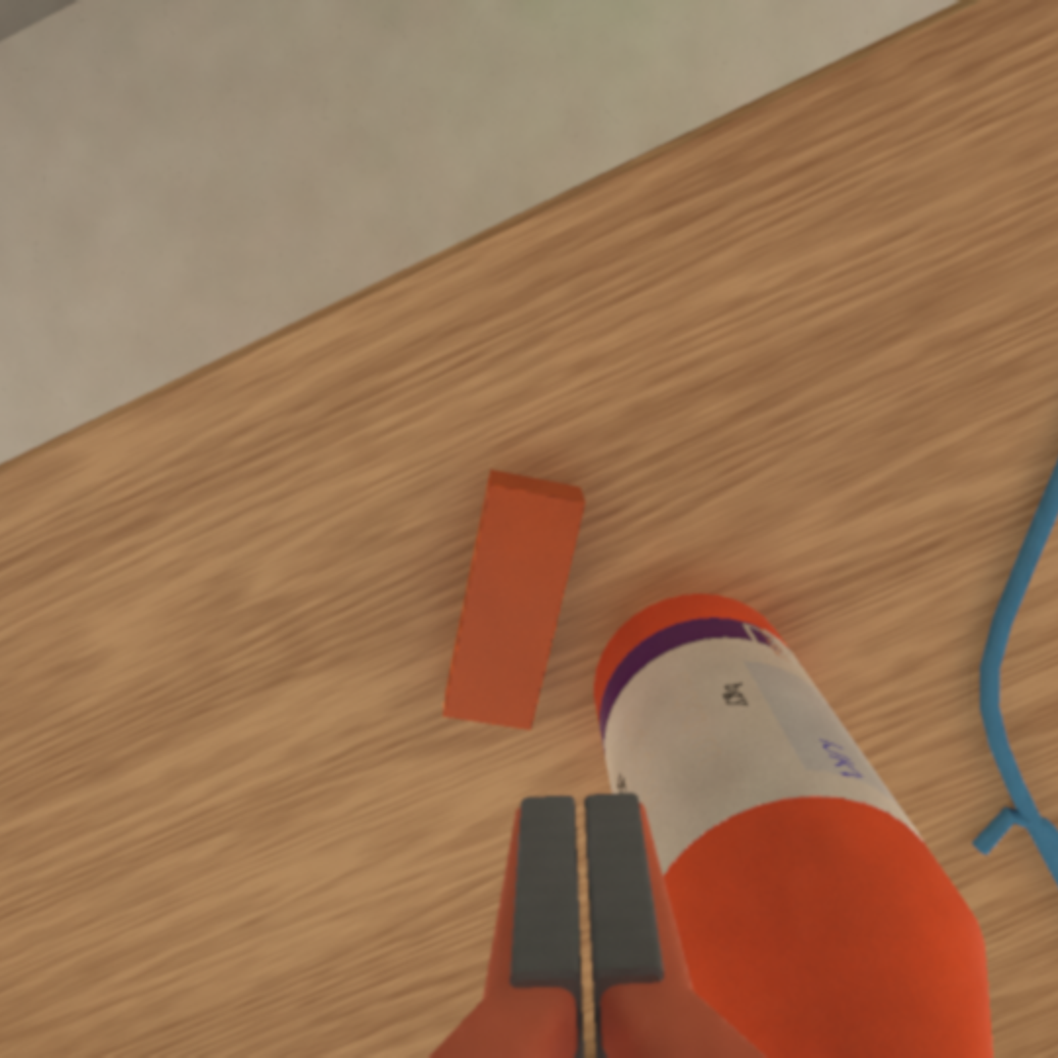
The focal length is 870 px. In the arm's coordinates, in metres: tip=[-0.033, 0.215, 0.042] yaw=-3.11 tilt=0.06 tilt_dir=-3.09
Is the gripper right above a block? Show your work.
Block: at (512, 598)
Going straight down, the gripper lands at: (543, 560)
Offset right in the image: about -0.007 m
Offset up in the image: about -0.009 m
Image right, in the arm's axes = (cos(yaw), sin(yaw)) = (cos(-3.11), sin(-3.11)) = (-1.000, -0.032)
Image up, in the arm's axes = (-sin(yaw), cos(yaw)) = (0.032, -1.000)
Move = offset right * image right + offset up * image up = -0.007 * (-1.000, -0.032) + (-0.009) * (0.032, -1.000) = (0.007, 0.009) m
New position = tip + move = (-0.033, 0.215) + (0.007, 0.009) = (-0.026, 0.224) m
Distance to move = sqrt(0.007^2 + 0.009^2) = 0.011 m
Lined up (within 0.02 m)? 0.011 < 0.02, so yes
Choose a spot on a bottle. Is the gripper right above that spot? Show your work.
Bottle: at (784, 847)
Going straight down, the gripper lands at: (543, 560)
Offset right in the image: about 0.032 m
Offset up in the image: about -0.017 m
Image right, in the arm's axes = (cos(yaw), sin(yaw)) = (cos(-3.11), sin(-3.11)) = (-1.000, -0.032)
Image up, in the arm's axes = (-sin(yaw), cos(yaw)) = (0.032, -1.000)
Move = offset right * image right + offset up * image up = 0.032 * (-1.000, -0.032) + (-0.017) * (0.032, -1.000) = (-0.033, 0.016) m
New position = tip + move = (-0.033, 0.215) + (-0.033, 0.016) = (-0.066, 0.231) m
Distance to move = sqrt((-0.033)^2 + 0.016^2) = 0.037 m
Lined up (within 0.02 m)? 0.037 >= 0.02, so no
